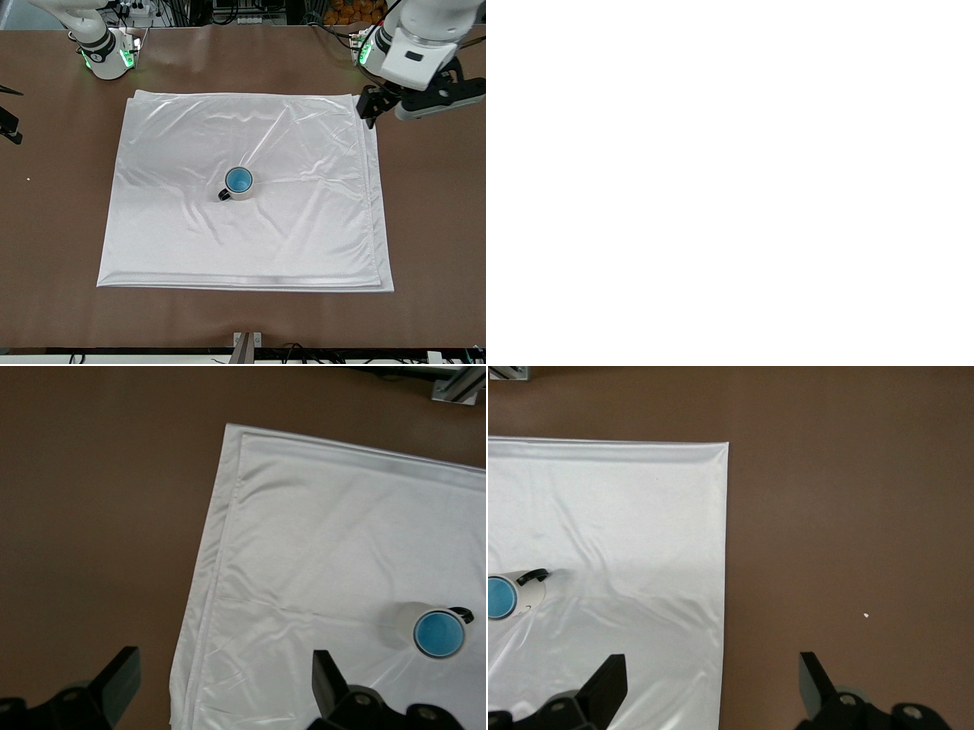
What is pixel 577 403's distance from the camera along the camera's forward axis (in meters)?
0.62

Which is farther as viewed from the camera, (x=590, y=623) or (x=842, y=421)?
(x=590, y=623)

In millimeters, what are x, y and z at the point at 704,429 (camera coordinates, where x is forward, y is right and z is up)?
(615, -61, 250)

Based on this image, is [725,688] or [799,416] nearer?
[799,416]

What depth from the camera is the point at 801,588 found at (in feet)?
2.06

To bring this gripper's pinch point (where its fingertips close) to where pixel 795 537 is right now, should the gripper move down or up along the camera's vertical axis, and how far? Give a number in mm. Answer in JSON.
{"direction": "up", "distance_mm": 84}

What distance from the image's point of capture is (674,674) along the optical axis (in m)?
0.65

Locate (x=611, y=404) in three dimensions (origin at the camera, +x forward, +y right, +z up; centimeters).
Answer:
(61.9, -25.8, 30.7)

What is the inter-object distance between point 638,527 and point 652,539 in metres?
0.04

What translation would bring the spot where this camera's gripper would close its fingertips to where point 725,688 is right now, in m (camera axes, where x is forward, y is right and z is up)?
(0.484, -0.006, -0.248)

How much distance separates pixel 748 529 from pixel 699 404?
0.28 m

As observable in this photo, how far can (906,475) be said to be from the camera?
0.60 metres

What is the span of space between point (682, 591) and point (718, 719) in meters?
0.29

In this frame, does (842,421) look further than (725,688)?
No

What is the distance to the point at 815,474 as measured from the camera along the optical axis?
61.2 centimetres

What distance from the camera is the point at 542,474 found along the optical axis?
2.069 feet

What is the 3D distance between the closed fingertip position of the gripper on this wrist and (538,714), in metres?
0.09

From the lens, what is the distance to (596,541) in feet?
2.09

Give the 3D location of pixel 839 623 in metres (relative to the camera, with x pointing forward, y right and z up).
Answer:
(0.629, 0.228, -0.160)

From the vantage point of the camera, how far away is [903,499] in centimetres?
60.7

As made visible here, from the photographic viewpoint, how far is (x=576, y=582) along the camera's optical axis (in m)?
0.64

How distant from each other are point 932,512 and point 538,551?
33.33 inches

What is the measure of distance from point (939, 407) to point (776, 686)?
2.221 ft

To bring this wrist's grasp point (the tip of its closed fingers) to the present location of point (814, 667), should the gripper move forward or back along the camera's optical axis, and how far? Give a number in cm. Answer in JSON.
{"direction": "back", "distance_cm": 3.5}

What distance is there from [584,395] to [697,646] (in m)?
0.59
